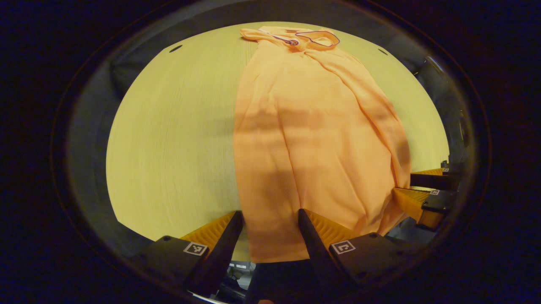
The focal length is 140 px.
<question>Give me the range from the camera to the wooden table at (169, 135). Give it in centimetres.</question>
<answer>approximately 15.1 cm</answer>
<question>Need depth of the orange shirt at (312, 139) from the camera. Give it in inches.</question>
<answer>approximately 5.6 in</answer>
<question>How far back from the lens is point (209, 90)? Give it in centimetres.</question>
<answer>approximately 16.6 cm</answer>
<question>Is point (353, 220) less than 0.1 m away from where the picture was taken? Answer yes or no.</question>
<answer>no</answer>
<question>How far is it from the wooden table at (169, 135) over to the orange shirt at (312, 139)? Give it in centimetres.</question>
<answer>approximately 18.8 cm</answer>
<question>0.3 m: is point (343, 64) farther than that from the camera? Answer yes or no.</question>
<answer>no</answer>
